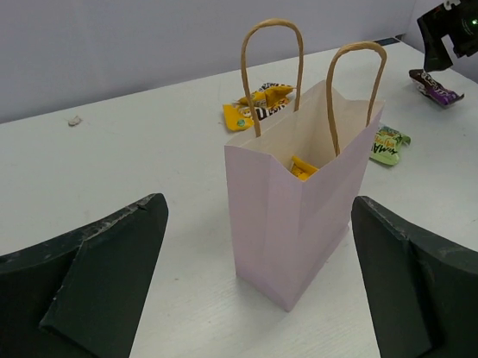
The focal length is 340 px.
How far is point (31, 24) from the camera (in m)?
0.552
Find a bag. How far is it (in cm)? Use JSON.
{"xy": [288, 221], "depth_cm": 28.8}
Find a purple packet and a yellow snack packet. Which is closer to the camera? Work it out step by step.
Purple packet: at (445, 97), depth ~ 68.0 cm
Yellow snack packet: at (302, 169), depth ~ 39.6 cm
Depths: 39.6 < 68.0
Answer: yellow snack packet
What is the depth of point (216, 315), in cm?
38.2
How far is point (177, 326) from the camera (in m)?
0.372
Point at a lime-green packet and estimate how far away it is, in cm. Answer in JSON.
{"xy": [388, 140], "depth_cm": 58.9}
